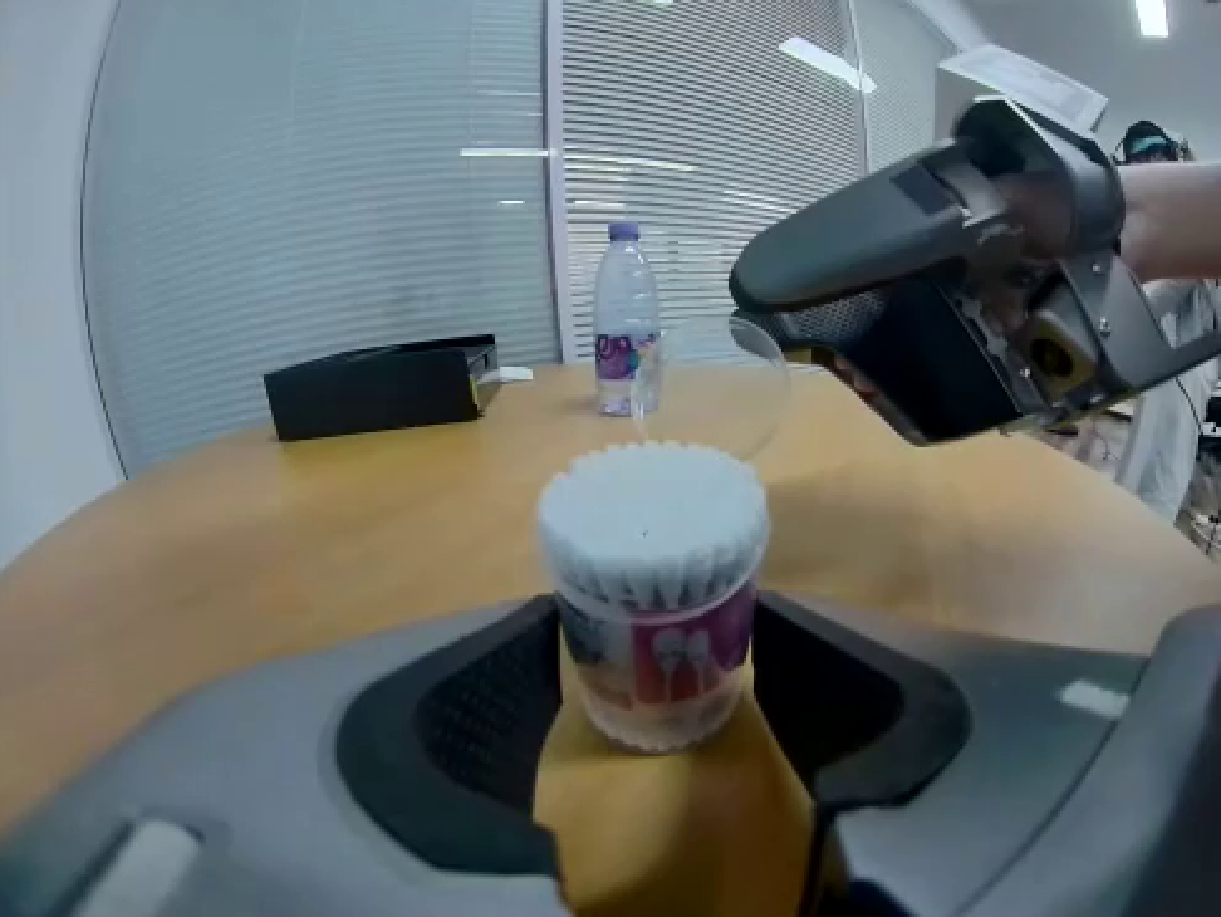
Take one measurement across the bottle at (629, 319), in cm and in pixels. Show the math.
True span ≈ 6.6 cm
Endpoints: (594, 319), (659, 319)
Span in the image = 659 − 594 = 65 px
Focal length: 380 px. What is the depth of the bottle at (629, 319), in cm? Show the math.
Depth = focal length × true span / span in the image = 380 × 6.6 / 65 = 38.6 cm
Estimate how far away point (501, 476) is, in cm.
26.9
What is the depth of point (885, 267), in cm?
10.7
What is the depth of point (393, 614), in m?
0.136
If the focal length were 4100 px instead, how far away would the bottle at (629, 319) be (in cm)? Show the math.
Depth = focal length × true span / span in the image = 4100 × 6.6 / 65 = 416.3 cm
